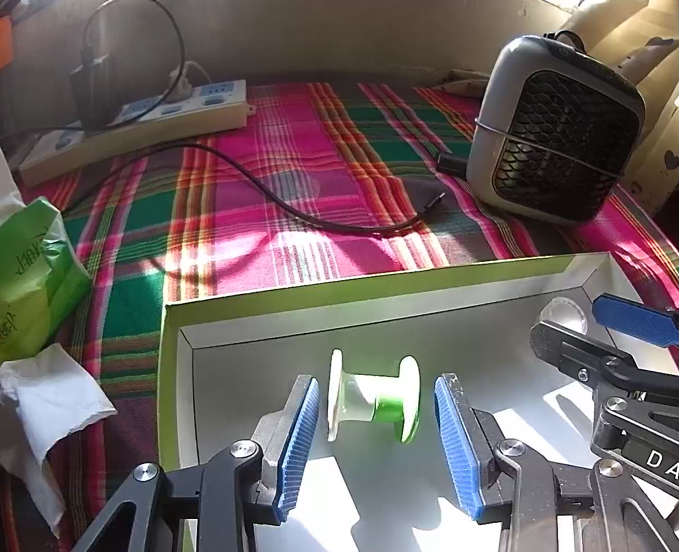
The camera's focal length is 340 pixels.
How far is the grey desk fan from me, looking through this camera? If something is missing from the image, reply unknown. 167mm
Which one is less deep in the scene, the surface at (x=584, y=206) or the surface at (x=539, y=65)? The surface at (x=539, y=65)
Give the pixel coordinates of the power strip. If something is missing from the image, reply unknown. (x=140, y=126)
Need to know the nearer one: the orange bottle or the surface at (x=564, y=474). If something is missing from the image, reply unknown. unknown
